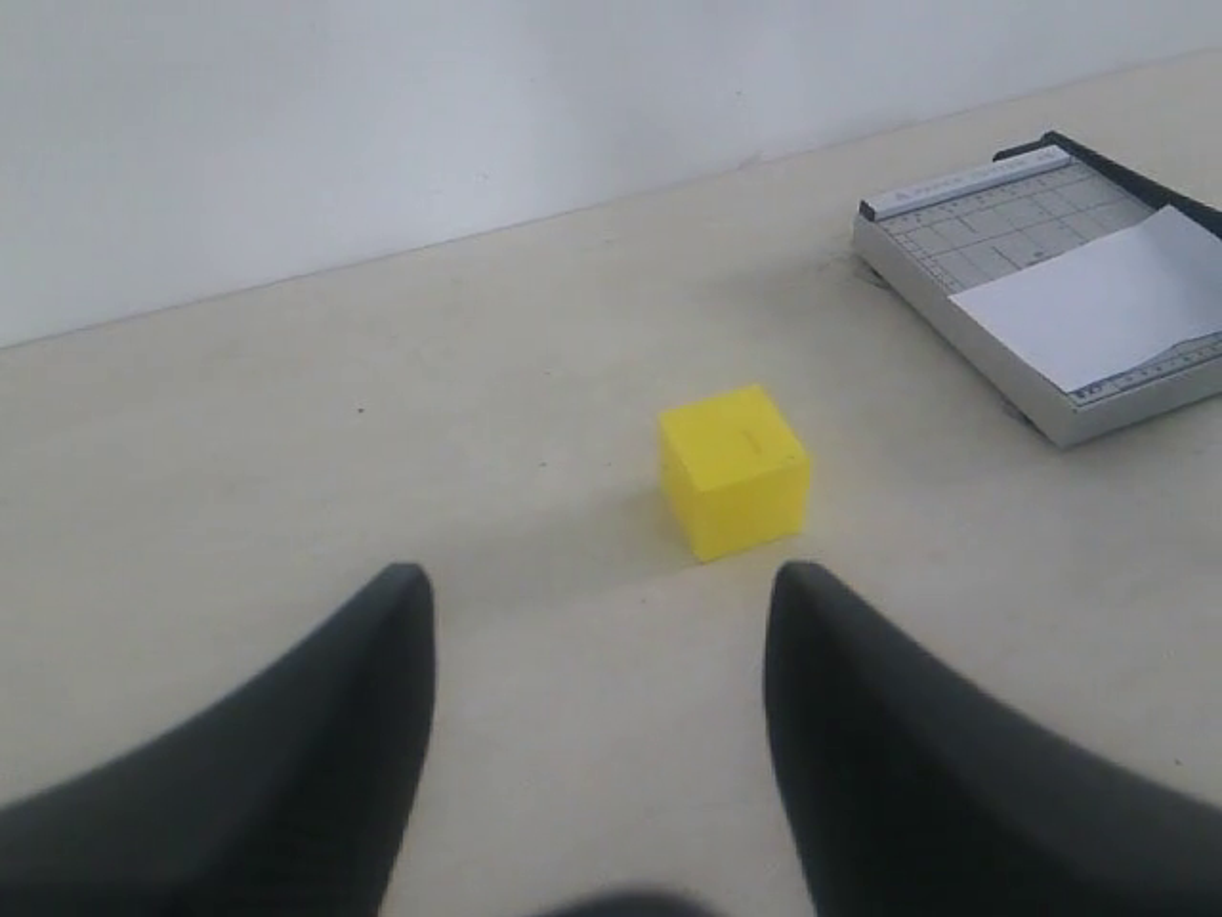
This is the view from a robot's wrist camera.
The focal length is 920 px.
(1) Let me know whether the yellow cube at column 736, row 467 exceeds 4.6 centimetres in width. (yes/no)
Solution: Yes
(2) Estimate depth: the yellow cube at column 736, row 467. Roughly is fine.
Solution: 47 centimetres
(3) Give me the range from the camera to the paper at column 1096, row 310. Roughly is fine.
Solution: 57 centimetres
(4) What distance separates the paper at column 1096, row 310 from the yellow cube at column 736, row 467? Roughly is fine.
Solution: 27 centimetres
